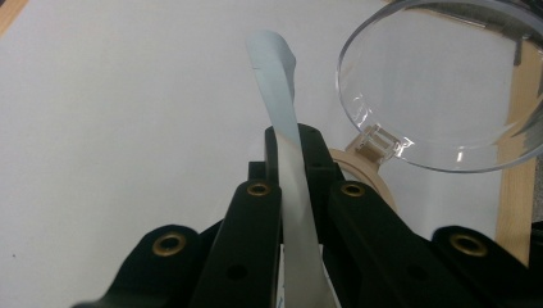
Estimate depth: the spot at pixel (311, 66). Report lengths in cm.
28.3 centimetres from the camera.
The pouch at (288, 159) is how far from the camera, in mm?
I'd say 95 millimetres.
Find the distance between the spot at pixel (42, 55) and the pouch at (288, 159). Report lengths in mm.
I get 315 millimetres.
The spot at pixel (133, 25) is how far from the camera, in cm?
The spot at pixel (133, 25) sits about 29.1 centimetres away.
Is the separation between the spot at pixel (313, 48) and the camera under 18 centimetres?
no
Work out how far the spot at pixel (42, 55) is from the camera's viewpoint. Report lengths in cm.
Roughly 27.7 centimetres.
